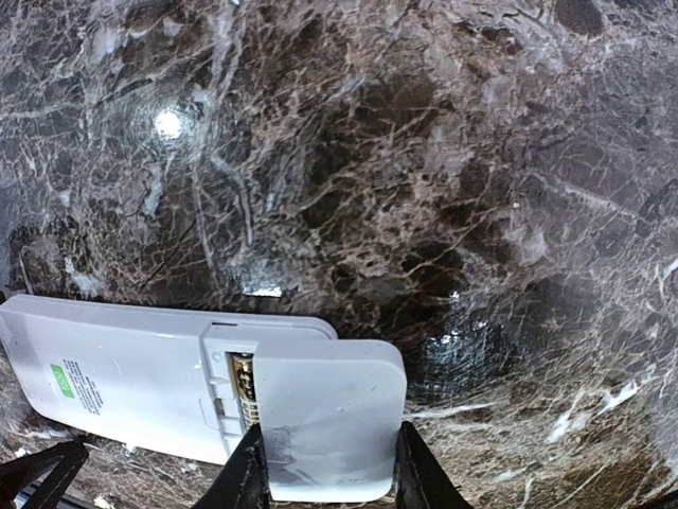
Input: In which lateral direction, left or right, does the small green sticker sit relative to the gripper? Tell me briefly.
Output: Looks like left.
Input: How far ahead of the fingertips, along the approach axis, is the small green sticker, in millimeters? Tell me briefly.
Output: Looks like 11 mm.
